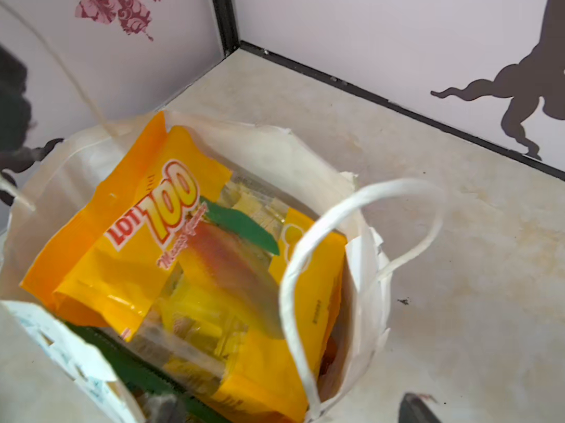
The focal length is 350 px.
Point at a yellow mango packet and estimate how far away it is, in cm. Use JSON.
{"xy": [165, 265], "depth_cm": 18.7}
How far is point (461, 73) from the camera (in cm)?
55.5
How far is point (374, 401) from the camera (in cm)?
36.9
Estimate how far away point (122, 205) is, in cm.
19.3
